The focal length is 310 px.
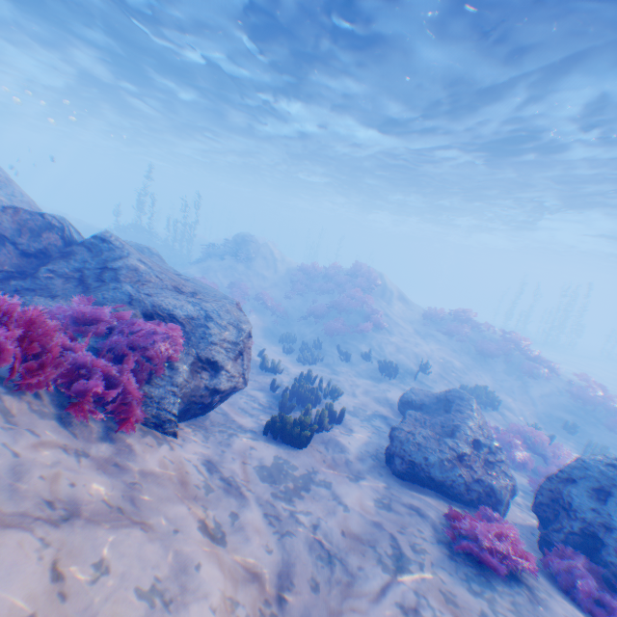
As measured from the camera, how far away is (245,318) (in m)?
8.15

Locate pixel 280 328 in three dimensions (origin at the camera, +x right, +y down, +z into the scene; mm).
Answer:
(-1860, 1292, 20172)

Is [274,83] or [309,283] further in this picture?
[309,283]

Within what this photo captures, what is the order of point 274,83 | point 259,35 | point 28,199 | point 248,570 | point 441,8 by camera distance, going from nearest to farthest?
point 248,570 → point 441,8 → point 28,199 → point 259,35 → point 274,83

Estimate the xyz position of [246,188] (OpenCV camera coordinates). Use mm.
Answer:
(-11993, -23149, 59500)

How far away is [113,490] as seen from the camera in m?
3.31

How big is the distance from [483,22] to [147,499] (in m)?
14.4

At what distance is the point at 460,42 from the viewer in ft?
34.4

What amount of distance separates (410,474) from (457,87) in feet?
48.7

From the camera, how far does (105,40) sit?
1620 cm

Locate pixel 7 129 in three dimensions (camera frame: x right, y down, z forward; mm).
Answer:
(-57648, -34220, 59031)

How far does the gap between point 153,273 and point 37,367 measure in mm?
4750

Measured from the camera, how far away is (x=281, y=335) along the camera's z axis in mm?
18141

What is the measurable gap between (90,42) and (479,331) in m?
28.0

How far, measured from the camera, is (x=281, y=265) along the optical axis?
2483cm

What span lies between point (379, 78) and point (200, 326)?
13.7 meters

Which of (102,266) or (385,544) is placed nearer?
(385,544)

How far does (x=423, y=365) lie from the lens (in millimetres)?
15547

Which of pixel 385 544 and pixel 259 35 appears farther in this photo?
pixel 259 35

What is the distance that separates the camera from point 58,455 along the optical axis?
3166 millimetres

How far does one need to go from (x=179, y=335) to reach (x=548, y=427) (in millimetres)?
16735

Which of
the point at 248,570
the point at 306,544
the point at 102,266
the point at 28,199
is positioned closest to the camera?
the point at 248,570

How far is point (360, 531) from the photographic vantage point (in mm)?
4793
